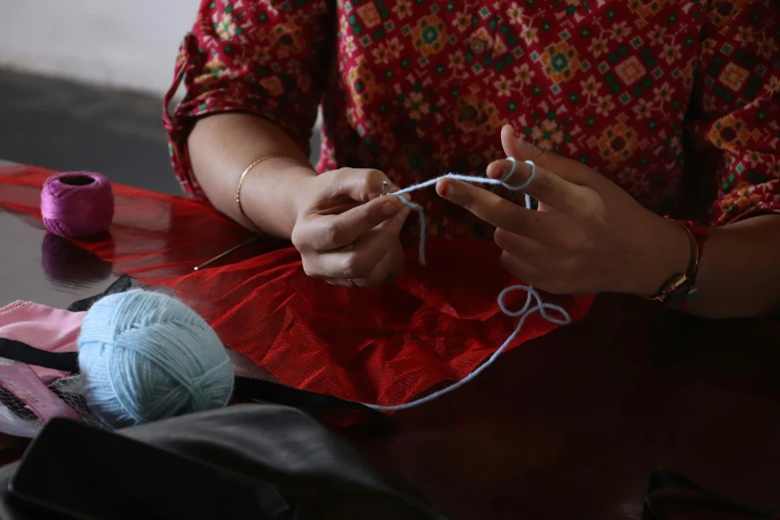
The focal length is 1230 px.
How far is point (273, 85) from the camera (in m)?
0.950
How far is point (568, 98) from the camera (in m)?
0.908
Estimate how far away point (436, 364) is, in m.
0.754
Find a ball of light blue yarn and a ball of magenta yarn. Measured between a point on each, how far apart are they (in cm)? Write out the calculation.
Ball of light blue yarn: at (150, 360), depth ≈ 68.7 cm
Ball of magenta yarn: at (77, 204), depth ≈ 88.5 cm
Gap in the image plane ≈ 13.2 cm
Depth gap = 88.5 − 68.7 = 19.8 cm
Distance = √(gap in the image plane² + depth gap²) = √(13.2² + 19.8²) = 23.8 cm
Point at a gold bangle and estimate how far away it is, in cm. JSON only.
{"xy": [242, 183], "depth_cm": 90.0}
